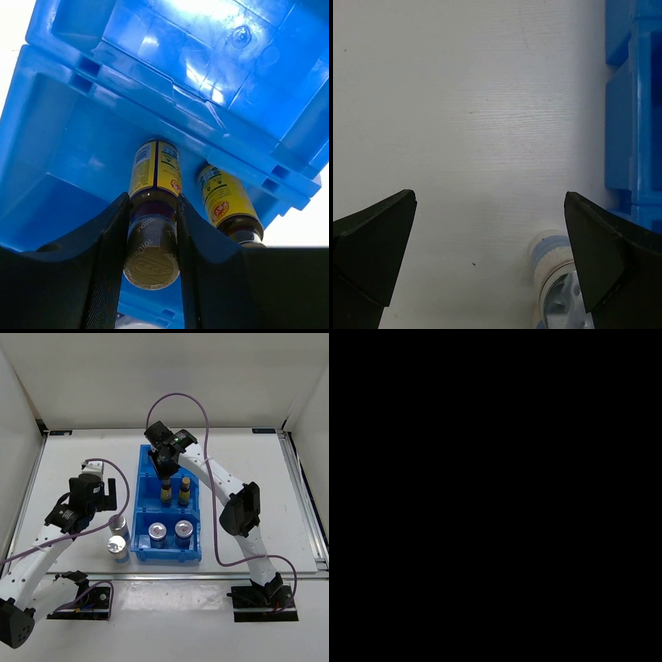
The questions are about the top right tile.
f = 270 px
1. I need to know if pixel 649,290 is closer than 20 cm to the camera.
yes
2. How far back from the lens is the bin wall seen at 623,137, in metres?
Somewhere near 0.251 m.
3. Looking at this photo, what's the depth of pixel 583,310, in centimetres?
Depth: 16.5 cm.
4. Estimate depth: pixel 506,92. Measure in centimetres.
It's roughly 33.2 cm from the lens.
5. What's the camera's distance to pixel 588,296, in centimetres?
The depth is 10.8 cm.
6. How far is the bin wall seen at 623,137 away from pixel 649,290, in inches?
Estimated: 8.3 in.
